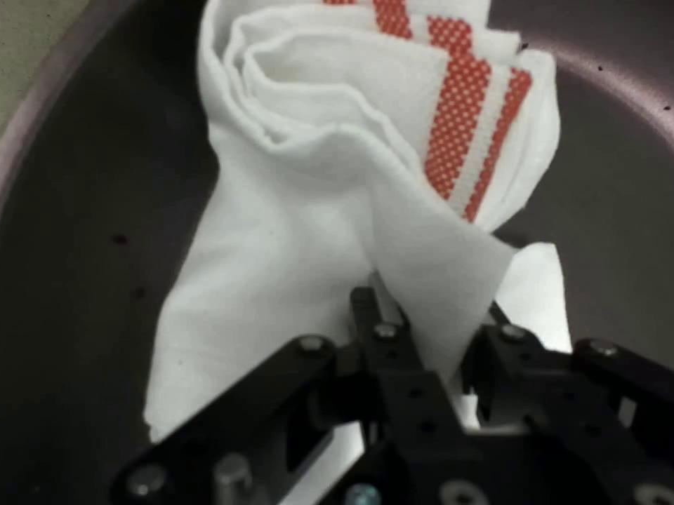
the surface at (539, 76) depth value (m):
0.155
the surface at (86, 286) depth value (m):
0.157
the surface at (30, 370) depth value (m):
0.145
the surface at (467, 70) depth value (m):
0.147
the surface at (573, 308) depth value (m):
0.204
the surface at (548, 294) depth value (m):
0.180
